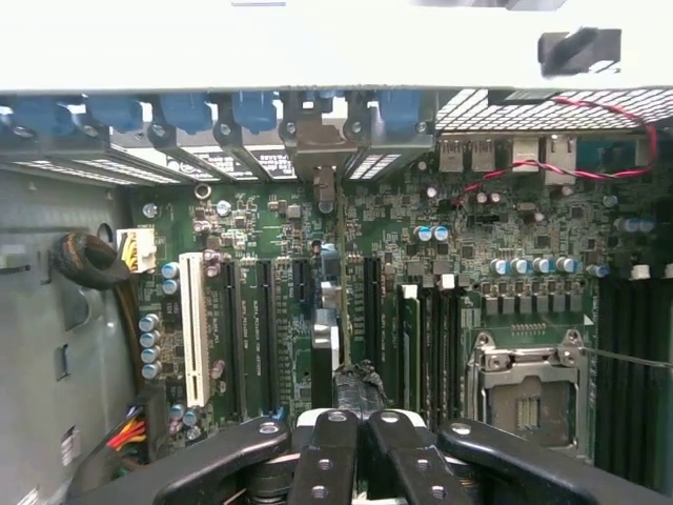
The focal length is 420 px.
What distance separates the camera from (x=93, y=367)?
20.3 cm

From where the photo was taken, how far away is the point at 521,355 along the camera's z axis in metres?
0.248

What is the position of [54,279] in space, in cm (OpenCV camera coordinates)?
(-12.1, 0.9, 17.7)

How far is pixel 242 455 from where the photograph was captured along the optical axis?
0.294 feet

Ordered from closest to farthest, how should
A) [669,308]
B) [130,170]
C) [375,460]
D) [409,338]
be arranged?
1. [375,460]
2. [130,170]
3. [409,338]
4. [669,308]

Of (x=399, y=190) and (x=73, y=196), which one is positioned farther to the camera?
(x=399, y=190)

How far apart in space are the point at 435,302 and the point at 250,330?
0.110 meters

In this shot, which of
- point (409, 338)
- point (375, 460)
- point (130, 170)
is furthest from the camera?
point (409, 338)

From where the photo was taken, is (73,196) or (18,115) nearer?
(18,115)

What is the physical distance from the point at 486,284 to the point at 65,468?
9.13 inches

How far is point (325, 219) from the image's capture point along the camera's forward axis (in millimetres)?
240

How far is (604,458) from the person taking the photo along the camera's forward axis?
25.7 cm

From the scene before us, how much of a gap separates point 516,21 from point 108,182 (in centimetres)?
19.6

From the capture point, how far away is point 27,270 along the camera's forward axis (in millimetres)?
161

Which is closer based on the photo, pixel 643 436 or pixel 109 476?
pixel 109 476

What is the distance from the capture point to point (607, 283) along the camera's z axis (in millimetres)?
249

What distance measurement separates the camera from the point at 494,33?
89mm

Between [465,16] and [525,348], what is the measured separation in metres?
0.213

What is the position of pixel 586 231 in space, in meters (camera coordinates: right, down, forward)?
(0.151, -0.015, 0.247)

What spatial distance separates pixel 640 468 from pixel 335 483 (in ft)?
0.910

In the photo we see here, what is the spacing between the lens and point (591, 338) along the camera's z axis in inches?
9.94

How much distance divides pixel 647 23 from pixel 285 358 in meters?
0.214

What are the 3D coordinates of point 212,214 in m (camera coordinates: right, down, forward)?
(-0.070, -0.025, 0.237)
